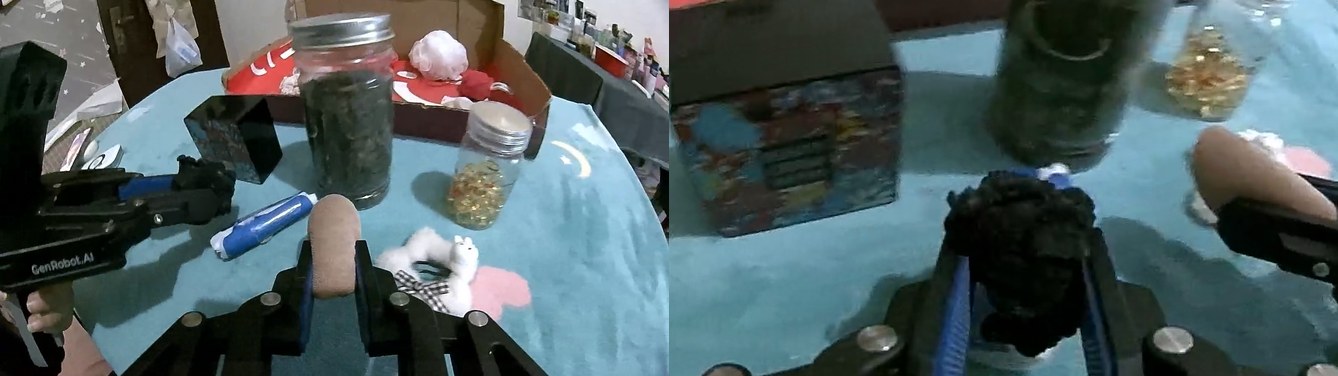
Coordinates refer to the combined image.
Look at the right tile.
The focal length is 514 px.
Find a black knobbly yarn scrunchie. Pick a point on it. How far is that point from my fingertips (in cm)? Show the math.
Where the fingertips would meet: at (1021, 247), depth: about 13.1 cm
Black knobbly yarn scrunchie: at (1023, 253), depth: about 10.3 cm
Ahead = object depth - fingertip depth = 10.3 - 13.1 = -2.8 cm
Right of the fingertips: about 0.0 cm
Down from the fingertips: about -0.6 cm
Straight-line distance = sqrt(ahead^2 + right^2 + down^2) = sqrt((-2.8)^2 + 0.0^2 + (-0.6)^2) = 2.9 cm
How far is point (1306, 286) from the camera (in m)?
0.182
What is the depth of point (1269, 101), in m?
0.275
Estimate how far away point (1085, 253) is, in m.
0.105
